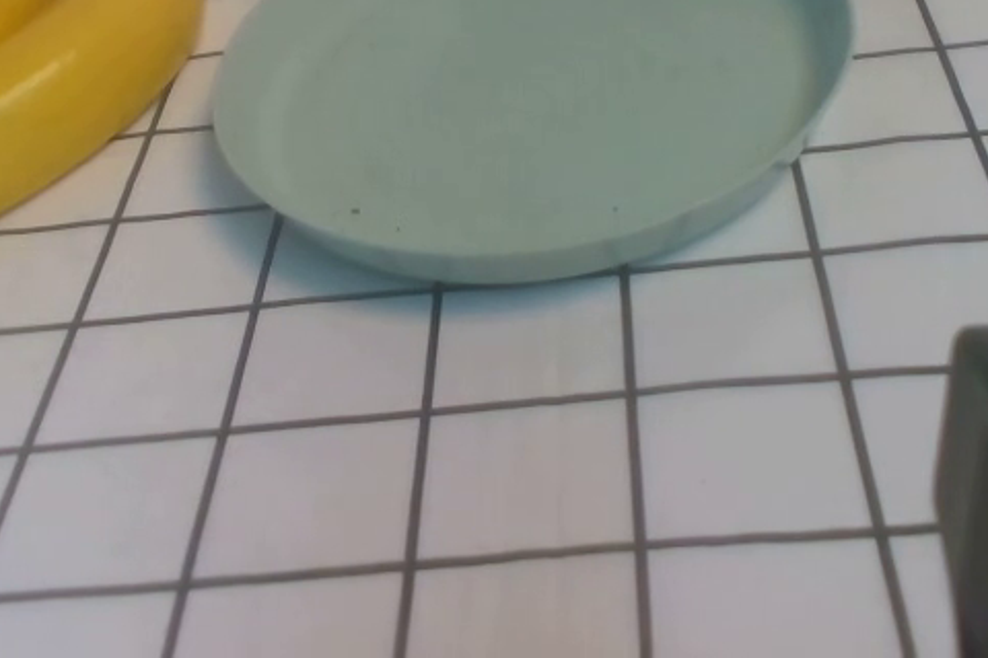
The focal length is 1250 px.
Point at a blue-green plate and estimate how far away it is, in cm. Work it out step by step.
Position in the image: (534, 72)
Endpoints: (215, 126), (853, 35)
Size in the image = √((853 - 215)² + (126 - 35)²) = 644 px
Physical size ≈ 19.2 cm
Distance = focal length · physical size / size in the image = 1250 · 19.2 / 644 = 37.3 cm
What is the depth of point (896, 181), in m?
0.347
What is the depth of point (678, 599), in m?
0.260
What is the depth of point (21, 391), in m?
0.330
